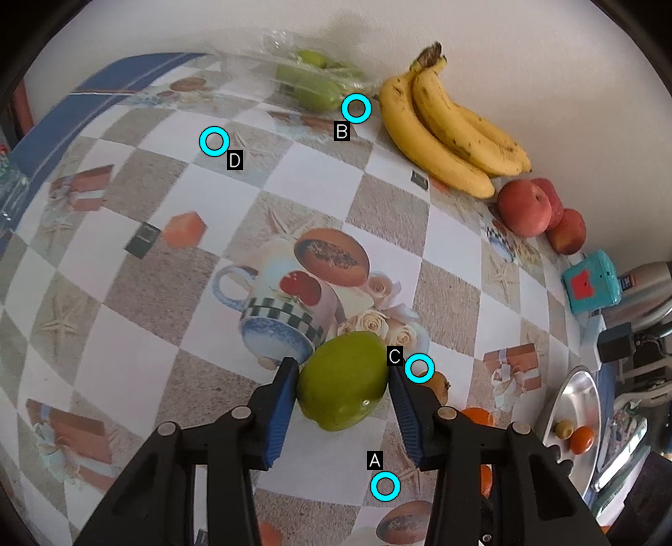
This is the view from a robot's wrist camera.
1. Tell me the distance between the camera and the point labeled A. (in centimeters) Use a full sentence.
The point labeled A is at a depth of 13.2cm.
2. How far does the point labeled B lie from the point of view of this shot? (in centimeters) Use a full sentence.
The point labeled B has a depth from the camera of 25.2cm.
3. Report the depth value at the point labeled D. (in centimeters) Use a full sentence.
From the viewpoint of this photo, the point labeled D is 16.9cm away.
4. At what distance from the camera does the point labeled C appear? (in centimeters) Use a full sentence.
The camera is separated from the point labeled C by 16.6cm.
